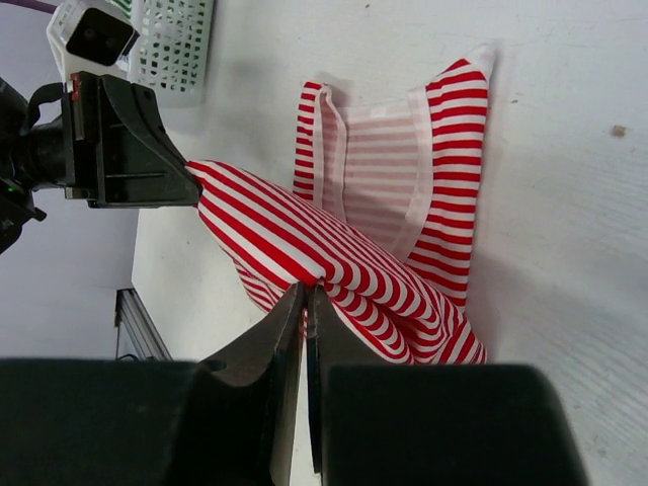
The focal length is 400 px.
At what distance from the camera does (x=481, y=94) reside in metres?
0.23

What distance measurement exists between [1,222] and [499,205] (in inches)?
15.40

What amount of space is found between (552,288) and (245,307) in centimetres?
33.5

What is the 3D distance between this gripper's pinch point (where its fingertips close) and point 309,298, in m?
0.02

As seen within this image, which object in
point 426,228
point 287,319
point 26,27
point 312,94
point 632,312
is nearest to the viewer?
point 287,319

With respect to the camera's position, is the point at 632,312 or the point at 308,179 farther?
the point at 308,179

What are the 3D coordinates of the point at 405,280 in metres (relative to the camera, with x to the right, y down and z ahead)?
(0.042, 0.017, 0.206)

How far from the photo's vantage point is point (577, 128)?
0.20 metres

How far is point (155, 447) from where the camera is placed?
0.095 ft

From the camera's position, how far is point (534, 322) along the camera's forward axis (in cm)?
21.8

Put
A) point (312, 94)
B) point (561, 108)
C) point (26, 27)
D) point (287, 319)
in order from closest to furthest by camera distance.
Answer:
point (287, 319), point (561, 108), point (312, 94), point (26, 27)

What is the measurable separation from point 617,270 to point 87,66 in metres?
0.38

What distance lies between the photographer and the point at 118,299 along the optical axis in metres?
0.89

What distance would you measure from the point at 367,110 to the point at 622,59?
0.17 metres

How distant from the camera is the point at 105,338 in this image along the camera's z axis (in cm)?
91.1

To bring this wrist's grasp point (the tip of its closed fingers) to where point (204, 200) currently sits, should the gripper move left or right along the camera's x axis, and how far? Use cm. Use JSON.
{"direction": "left", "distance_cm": 7.2}

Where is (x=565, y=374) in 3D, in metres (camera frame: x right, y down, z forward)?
(0.127, 0.066, 0.206)

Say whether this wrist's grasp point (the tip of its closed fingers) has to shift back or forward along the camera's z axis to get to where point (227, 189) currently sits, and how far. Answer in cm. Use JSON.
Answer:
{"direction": "forward", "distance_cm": 9.9}

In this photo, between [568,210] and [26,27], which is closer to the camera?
[568,210]

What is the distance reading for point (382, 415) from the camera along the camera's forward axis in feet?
0.10

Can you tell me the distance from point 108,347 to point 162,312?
34.8cm

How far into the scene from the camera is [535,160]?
0.22m

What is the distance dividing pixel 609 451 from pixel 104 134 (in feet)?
1.23

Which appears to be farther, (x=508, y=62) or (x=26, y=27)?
(x=26, y=27)

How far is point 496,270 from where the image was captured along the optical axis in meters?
0.23

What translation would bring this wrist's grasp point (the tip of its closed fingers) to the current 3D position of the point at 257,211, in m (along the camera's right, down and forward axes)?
(-0.031, -0.038, 0.072)

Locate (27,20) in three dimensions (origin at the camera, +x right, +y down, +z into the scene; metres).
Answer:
(-0.458, -0.353, 0.608)
